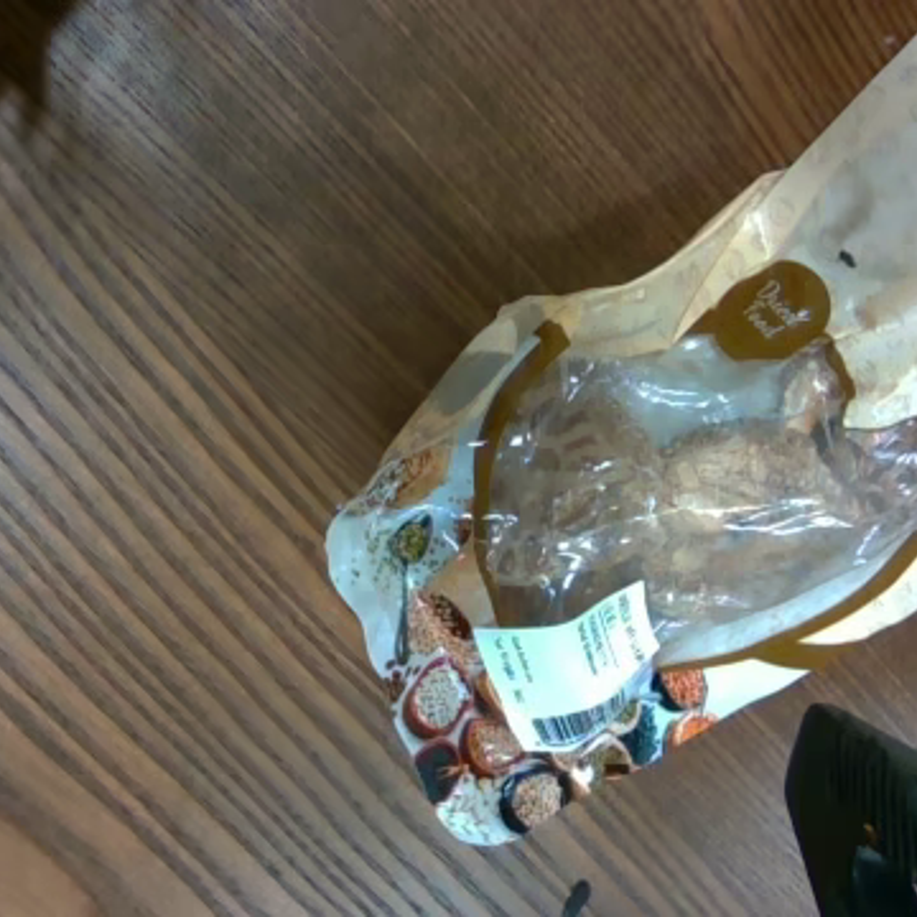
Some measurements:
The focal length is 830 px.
In the image, the sideways direction away from the snack bag seen at (x=737, y=447) for the gripper is left.
If the robot picked up the white barcode sticker seen at (x=561, y=666), it would carry it to the snack bag seen at (x=737, y=447) by moving it to the right in the frame.
In this shot, the vertical image direction of the white barcode sticker seen at (x=561, y=666) with respect to the snack bag seen at (x=737, y=447) is down.
